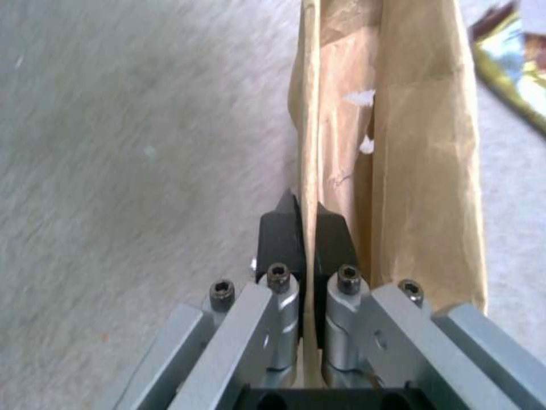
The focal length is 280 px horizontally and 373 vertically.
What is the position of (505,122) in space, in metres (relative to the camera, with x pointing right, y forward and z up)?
(0.267, 0.320, 0.071)

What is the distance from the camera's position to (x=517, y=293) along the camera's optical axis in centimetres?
26.8

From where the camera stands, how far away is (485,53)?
332 millimetres

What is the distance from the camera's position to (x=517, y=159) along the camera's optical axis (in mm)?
312

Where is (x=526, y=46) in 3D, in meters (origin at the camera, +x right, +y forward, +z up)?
(0.304, 0.336, 0.142)

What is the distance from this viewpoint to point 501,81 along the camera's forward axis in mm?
331

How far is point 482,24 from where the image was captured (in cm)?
33.4

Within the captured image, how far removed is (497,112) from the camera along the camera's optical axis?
12.54 inches

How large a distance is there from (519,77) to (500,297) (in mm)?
216

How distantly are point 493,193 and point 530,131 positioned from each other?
10.9cm

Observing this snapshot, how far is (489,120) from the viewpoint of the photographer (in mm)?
310

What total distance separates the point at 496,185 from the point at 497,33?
0.144 m

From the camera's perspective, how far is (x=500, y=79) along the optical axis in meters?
0.332

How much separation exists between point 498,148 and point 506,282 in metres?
0.112

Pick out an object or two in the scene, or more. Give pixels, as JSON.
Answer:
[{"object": "tan paper bag", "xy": [420, 188]}]
